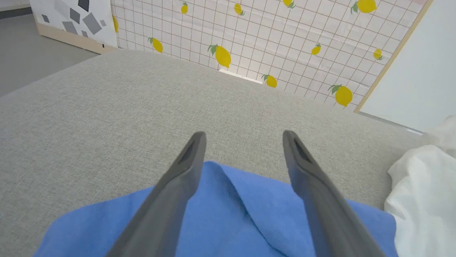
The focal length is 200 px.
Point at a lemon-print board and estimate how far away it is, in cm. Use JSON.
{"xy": [312, 39], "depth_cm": 81.0}
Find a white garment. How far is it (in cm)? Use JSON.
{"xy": [435, 203], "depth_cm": 21.6}
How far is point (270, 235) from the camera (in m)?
0.184
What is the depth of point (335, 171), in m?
0.265
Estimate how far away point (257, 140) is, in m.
0.280
